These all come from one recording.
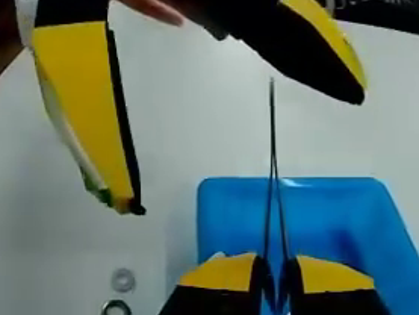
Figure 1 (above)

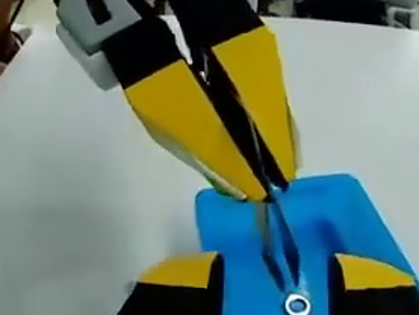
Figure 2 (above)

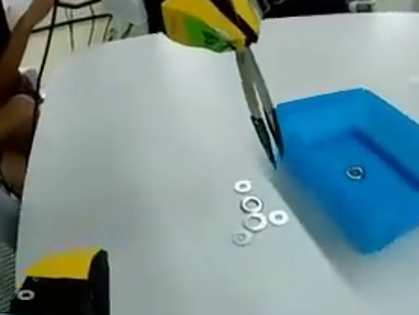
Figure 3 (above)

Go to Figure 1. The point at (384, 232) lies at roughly 17.7 cm from the camera.
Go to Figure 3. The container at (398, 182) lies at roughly 26.9 cm from the camera.
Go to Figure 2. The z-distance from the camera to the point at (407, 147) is 33.2 cm.
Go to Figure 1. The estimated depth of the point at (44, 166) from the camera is 25.6 cm.
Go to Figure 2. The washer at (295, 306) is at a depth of 19.9 cm.
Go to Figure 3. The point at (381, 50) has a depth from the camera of 56.9 cm.
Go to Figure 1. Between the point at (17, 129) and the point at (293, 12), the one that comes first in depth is the point at (293, 12).
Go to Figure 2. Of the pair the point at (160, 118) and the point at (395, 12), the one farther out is the point at (395, 12).
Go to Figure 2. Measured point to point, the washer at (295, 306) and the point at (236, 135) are 16.1 cm apart.
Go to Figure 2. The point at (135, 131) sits 33.6 cm from the camera.
